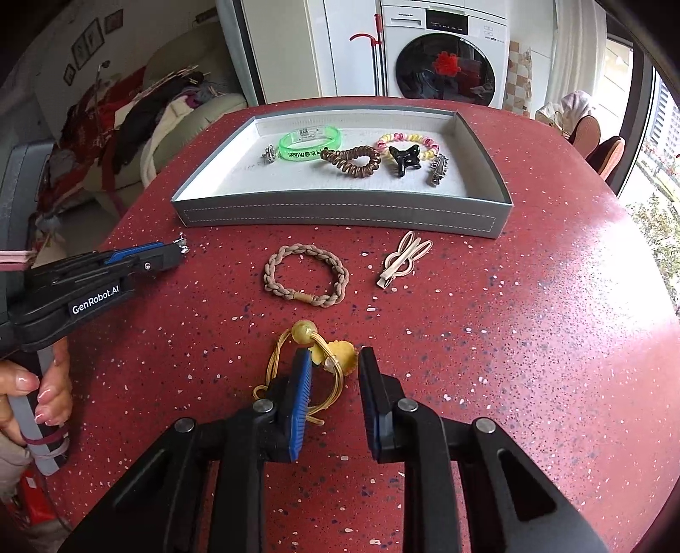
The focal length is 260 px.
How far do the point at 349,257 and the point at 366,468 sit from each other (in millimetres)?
136

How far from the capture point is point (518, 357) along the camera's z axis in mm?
127

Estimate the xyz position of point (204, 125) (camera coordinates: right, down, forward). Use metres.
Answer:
(-0.476, -0.612, 0.743)

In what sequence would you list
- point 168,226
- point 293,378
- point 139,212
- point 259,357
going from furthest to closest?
1. point 139,212
2. point 168,226
3. point 259,357
4. point 293,378

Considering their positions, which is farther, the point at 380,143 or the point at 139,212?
the point at 139,212

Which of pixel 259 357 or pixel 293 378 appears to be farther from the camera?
pixel 259 357

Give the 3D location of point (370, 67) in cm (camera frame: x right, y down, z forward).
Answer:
(18.5, -110.4, 93.3)

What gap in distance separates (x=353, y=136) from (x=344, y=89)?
1.169 m

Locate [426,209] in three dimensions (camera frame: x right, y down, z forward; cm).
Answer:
(6.6, -5.7, 17.1)

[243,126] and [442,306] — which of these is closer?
[442,306]

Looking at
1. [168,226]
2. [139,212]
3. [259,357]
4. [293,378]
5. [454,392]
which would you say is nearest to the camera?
[293,378]

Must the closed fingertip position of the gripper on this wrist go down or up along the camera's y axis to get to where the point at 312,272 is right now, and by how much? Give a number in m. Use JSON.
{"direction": "up", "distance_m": 0.049}

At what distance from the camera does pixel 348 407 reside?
0.422 ft

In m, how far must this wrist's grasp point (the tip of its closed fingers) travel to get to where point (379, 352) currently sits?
0.029

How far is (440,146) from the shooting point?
0.863 feet

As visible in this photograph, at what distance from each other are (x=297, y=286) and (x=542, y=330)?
0.570 feet

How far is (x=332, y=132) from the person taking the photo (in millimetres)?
280

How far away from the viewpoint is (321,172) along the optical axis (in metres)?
0.245

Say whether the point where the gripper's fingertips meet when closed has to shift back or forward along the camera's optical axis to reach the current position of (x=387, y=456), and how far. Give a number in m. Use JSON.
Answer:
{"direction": "back", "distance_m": 0.067}

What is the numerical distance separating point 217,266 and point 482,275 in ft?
0.663

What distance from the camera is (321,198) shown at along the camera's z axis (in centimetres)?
18.0

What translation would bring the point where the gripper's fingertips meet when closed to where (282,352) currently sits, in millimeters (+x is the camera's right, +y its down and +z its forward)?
(-31, 0, 21)

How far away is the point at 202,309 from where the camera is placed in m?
0.175

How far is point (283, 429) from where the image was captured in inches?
2.66

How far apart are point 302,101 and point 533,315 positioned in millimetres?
537

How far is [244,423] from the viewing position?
0.216 feet

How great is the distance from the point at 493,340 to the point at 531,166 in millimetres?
273
